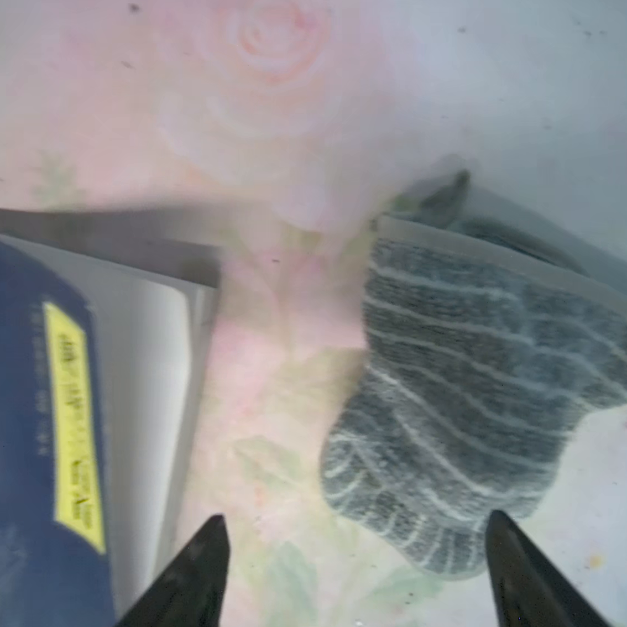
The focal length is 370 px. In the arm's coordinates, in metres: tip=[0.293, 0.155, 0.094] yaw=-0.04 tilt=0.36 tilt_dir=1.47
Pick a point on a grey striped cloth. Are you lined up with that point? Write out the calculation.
Grey striped cloth: pixel (490, 386)
Spot straight below the gripper: (340, 421)
Offset right in the picture: about 0.049 m
Offset up in the picture: about 0.024 m
Picture right, in the arm's axes = (cos(yaw), sin(yaw)) = (cos(-0.04), sin(-0.04)) = (0.999, -0.040)
Picture up, in the arm's axes = (-sin(yaw), cos(yaw)) = (0.040, 0.999)
Move = offset right * picture right + offset up * picture up = 0.049 * (0.999, -0.040) + 0.024 * (0.040, 0.999) = (0.050, 0.022) m
Target = tip + move = (0.293, 0.155) + (0.050, 0.022) = (0.343, 0.177) m
Length of the move = sqrt(0.050^2 + 0.022^2) = 0.055 m
Lined up (within 0.02 m)? 0.055 >= 0.02, so no
